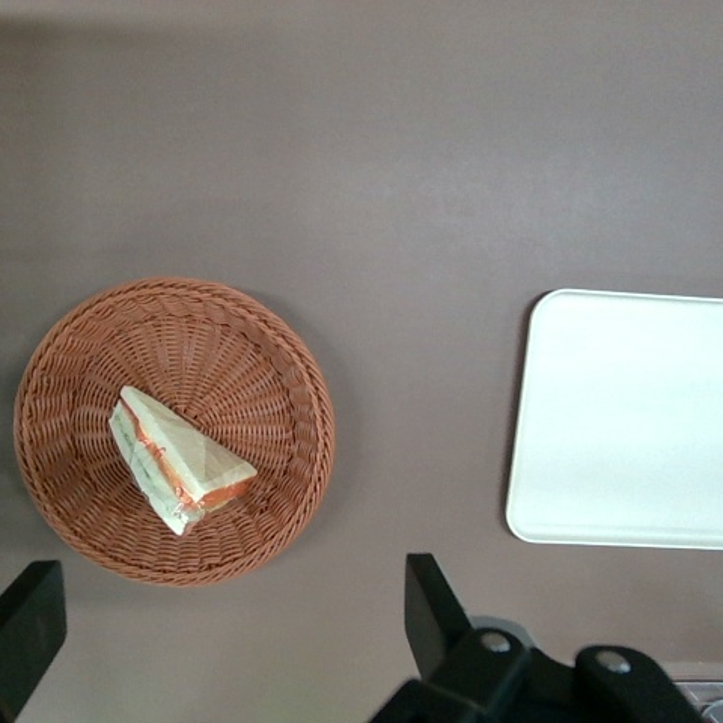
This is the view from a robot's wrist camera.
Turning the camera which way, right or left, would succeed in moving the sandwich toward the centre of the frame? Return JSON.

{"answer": "left"}

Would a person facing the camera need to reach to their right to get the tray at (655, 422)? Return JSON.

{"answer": "no"}

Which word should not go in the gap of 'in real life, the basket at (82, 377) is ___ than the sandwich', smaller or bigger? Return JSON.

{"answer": "smaller"}

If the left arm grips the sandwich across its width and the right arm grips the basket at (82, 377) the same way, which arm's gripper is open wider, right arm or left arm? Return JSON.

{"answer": "right arm"}

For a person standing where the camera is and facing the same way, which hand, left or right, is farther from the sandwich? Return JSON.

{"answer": "right"}

